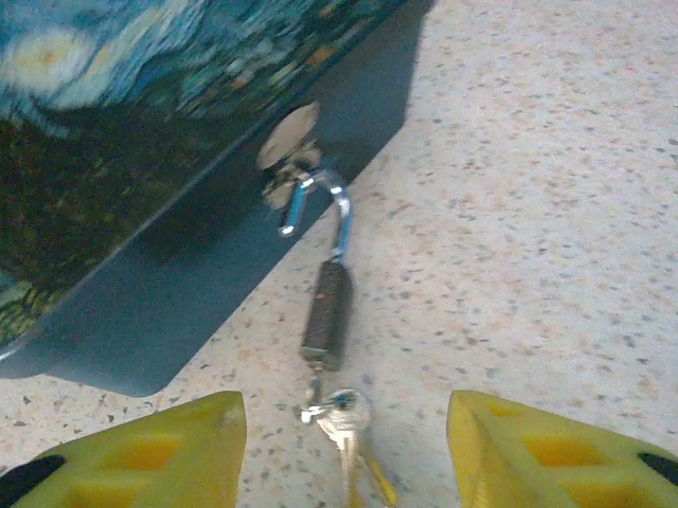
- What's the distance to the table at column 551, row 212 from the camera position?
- 175 mm
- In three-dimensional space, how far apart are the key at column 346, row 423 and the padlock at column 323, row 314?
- 42 mm
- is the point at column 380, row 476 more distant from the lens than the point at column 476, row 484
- yes
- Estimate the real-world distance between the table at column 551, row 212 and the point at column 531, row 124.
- 49 mm
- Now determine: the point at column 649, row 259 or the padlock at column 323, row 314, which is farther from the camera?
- the point at column 649, row 259
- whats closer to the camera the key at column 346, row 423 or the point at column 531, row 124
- the key at column 346, row 423
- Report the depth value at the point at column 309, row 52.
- 109 mm
